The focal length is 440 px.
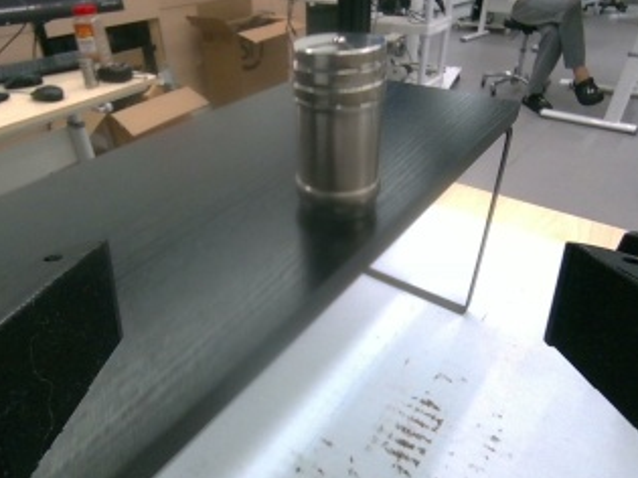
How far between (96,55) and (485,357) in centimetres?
138.7

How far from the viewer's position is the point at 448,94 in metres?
0.384

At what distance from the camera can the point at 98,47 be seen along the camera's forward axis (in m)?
1.298

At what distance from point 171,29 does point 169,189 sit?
2.734 meters

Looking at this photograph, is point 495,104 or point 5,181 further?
point 5,181

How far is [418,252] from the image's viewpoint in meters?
0.560

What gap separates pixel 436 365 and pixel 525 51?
323.3cm

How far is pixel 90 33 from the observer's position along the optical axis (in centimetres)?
126.5

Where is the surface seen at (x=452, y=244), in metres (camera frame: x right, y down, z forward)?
(0.169, 0.007, 0.574)

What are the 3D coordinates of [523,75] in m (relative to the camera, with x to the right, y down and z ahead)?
(1.386, -1.111, 3.087)

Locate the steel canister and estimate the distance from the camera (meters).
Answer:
(339, 122), 0.188 meters

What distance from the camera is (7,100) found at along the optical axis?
118.5cm

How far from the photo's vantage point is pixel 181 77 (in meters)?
2.719

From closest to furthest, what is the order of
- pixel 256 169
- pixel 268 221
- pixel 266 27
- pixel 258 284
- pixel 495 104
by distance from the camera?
pixel 258 284 → pixel 268 221 → pixel 256 169 → pixel 495 104 → pixel 266 27

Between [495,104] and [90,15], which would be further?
[90,15]

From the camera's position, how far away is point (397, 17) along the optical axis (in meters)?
2.677

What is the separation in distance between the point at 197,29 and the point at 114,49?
560 mm

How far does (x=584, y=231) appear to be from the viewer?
62.1 centimetres
